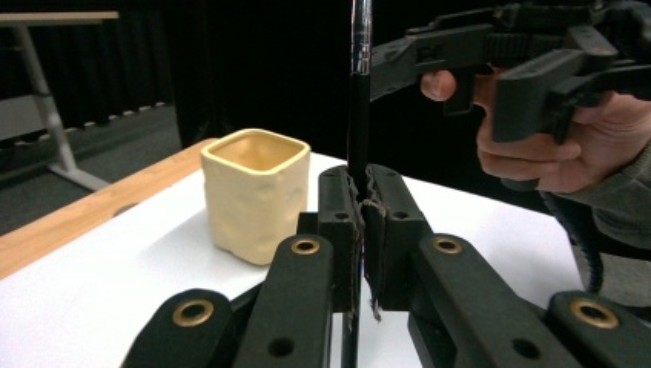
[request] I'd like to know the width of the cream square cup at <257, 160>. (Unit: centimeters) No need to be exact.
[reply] It measures about 10cm.
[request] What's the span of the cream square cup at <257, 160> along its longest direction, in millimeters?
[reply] Maybe 139mm.
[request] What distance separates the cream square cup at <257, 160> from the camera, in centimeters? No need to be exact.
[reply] The cream square cup at <257, 160> sits about 37cm away.
